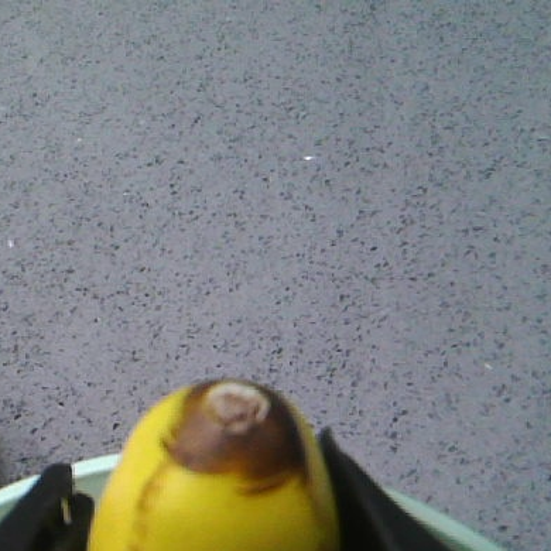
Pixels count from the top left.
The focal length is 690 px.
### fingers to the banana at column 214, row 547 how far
Approx. 28 mm

